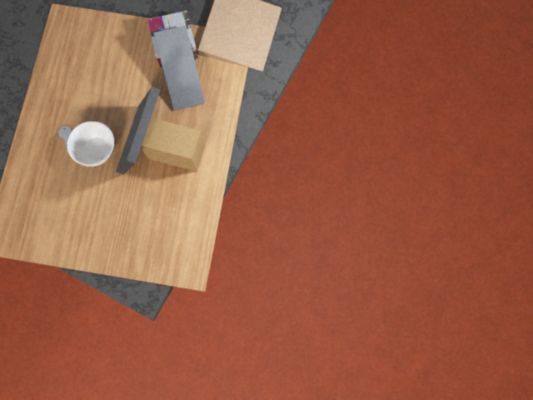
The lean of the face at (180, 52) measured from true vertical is 62°.
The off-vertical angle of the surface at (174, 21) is 90°.
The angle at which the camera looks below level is 76°.
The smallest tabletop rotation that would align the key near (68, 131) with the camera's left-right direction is 59°.
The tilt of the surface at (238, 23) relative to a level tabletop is 10°.
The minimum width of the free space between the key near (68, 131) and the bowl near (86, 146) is 20 millimeters.
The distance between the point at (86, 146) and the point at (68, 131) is 51 millimeters.
